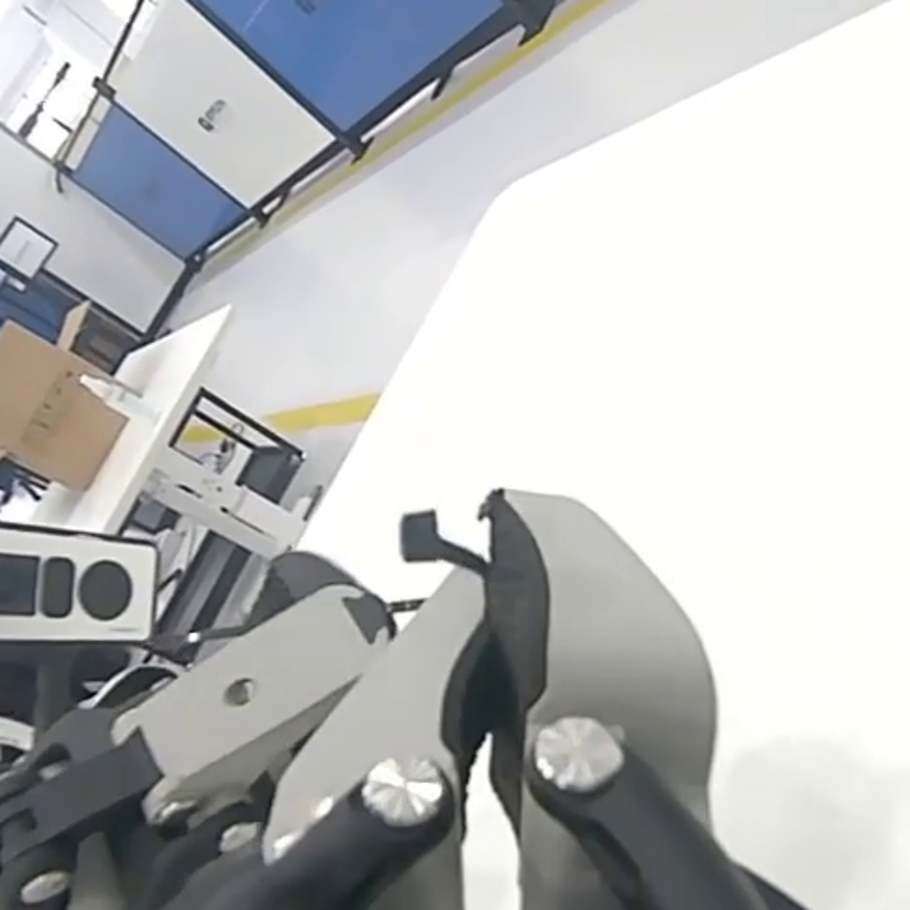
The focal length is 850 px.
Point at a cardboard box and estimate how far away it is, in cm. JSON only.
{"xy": [25, 403], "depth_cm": 154.7}
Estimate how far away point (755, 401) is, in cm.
36.7
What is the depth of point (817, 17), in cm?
166.5
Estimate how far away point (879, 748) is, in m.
0.25
